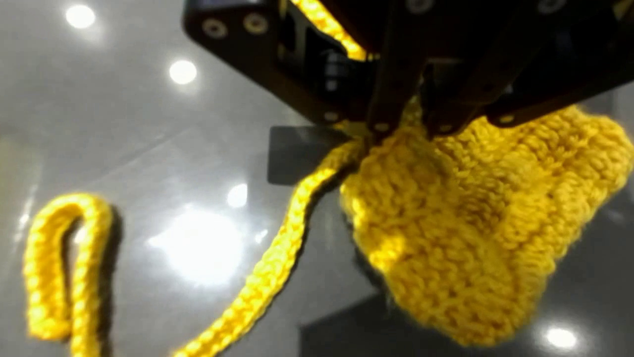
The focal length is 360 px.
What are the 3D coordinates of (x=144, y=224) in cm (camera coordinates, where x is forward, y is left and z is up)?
(15.6, 7.5, -1.9)

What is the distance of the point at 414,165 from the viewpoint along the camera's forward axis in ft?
0.402

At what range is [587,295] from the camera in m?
0.146

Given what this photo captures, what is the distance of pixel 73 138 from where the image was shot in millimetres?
166

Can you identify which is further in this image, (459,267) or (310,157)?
(310,157)

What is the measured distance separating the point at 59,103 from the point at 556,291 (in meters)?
0.233

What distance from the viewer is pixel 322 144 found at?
0.165 m

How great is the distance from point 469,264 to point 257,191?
90mm

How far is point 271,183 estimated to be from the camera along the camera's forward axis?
6.34 inches

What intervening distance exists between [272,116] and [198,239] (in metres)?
0.064

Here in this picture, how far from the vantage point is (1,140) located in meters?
0.166

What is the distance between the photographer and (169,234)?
155 mm

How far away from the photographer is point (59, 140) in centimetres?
16.6

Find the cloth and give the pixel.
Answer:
(446,248)

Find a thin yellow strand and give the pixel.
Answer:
[268, 277]

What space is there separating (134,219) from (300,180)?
0.073 metres

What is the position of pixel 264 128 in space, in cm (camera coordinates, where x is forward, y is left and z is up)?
(16.7, 2.5, 2.4)
